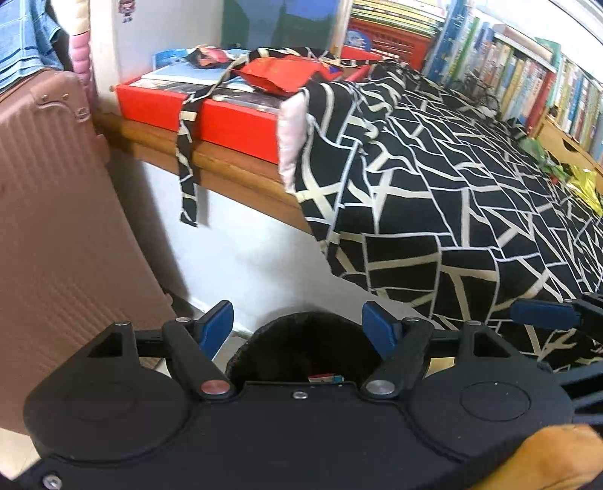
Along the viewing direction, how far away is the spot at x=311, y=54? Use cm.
Depth: 38.0 cm.

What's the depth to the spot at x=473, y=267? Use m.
Around 0.234 m.

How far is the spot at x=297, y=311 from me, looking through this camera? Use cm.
Depth: 52.5 cm.

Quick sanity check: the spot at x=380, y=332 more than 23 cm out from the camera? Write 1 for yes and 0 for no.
0

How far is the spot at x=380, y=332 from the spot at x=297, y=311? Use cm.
That's roughly 42.5 cm.

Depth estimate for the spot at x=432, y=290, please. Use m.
I'd say 0.273 m.

